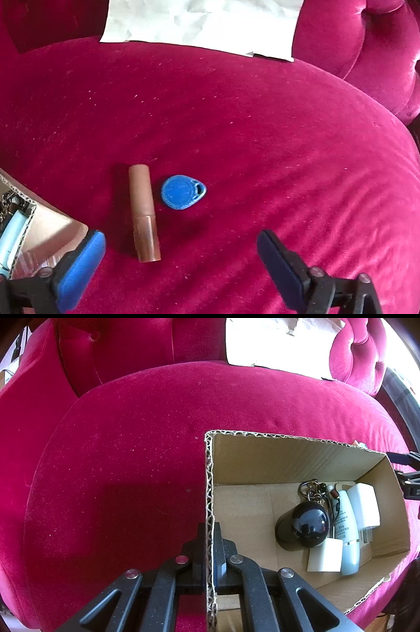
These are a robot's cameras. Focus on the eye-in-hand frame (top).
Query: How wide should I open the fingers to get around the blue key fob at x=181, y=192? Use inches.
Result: 1.2 in
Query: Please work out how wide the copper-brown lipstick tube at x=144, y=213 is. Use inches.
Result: 0.7 in
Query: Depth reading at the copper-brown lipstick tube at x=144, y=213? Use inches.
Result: 5.3 in
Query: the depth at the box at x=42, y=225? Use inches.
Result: 3.5 in
